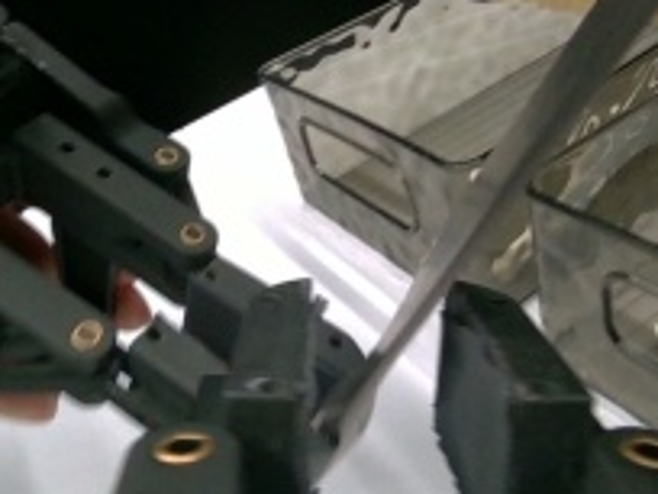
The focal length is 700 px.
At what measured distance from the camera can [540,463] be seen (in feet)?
0.23

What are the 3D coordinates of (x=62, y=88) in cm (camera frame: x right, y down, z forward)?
(-6.2, -3.6, 16.2)

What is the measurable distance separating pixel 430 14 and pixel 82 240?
28.4cm

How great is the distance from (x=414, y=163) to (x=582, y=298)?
0.248ft

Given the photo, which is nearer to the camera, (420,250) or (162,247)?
(162,247)

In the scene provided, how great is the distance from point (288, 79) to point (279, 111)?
25mm

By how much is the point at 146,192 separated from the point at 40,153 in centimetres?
2.4

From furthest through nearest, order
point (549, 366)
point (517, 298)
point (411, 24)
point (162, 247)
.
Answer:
point (411, 24), point (517, 298), point (162, 247), point (549, 366)

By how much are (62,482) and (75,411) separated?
3.7cm

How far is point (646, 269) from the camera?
0.19m

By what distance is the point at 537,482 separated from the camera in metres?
0.07

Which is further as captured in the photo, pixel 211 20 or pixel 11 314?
pixel 211 20

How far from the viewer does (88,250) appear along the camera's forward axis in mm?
173

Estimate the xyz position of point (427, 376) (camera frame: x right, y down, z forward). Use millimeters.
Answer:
(37, 49, 267)

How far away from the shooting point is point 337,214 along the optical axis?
354 millimetres

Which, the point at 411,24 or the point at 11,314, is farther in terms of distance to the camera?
the point at 411,24

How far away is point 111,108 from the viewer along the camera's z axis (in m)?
0.16

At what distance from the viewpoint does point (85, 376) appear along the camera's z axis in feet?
0.41

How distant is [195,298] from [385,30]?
0.27 metres

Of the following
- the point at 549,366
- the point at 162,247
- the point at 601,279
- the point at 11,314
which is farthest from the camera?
the point at 601,279

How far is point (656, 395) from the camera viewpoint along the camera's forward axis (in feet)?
0.69

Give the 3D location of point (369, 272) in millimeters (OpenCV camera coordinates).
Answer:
(18, 12, 326)

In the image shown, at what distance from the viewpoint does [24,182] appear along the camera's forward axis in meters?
0.16
